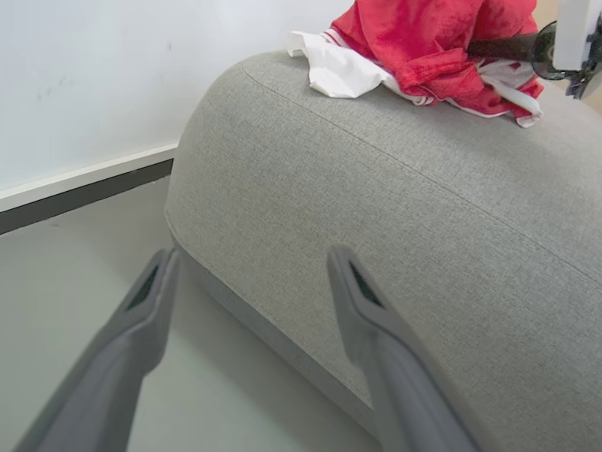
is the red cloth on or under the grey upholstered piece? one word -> On
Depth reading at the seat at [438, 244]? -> 305 mm
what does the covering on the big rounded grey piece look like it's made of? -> It looks like a woven grey fabric.
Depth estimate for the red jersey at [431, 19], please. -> 341 mm
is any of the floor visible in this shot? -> Yes, at lower left.
